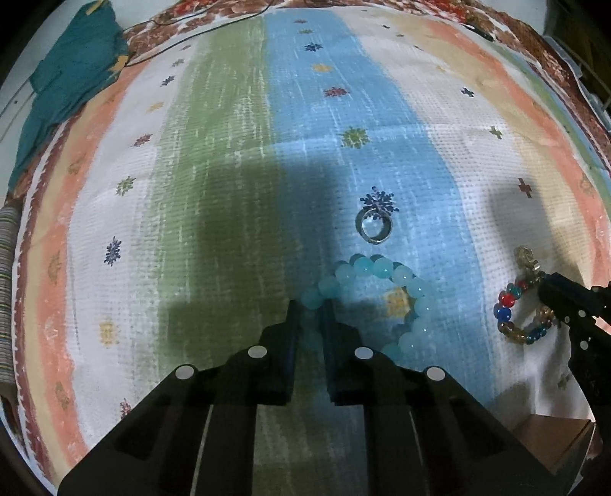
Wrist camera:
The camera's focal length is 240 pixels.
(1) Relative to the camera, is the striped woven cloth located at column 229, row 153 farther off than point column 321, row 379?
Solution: Yes
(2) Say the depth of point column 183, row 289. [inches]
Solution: 4.8 inches
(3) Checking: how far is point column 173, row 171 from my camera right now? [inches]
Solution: 6.0 inches
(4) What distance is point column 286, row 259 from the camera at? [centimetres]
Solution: 12.9 centimetres
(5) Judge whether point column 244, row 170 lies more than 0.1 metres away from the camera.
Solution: Yes
